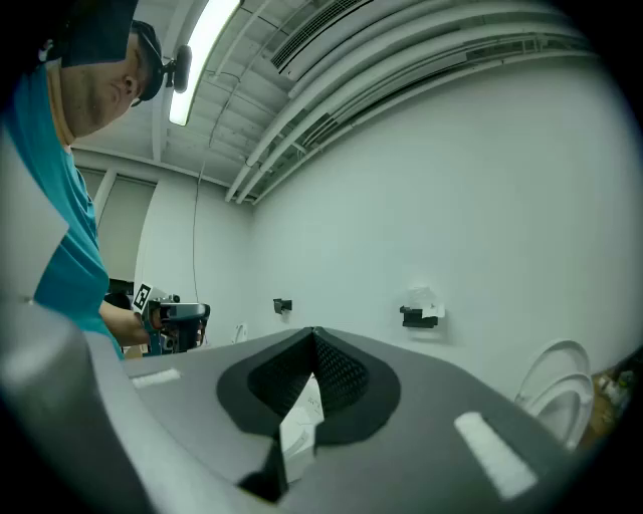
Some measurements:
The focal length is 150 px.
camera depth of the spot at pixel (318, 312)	3.6ft
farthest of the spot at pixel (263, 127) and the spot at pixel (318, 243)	The spot at pixel (263, 127)
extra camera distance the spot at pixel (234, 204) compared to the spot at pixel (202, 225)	1.3ft
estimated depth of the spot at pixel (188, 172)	5.4ft
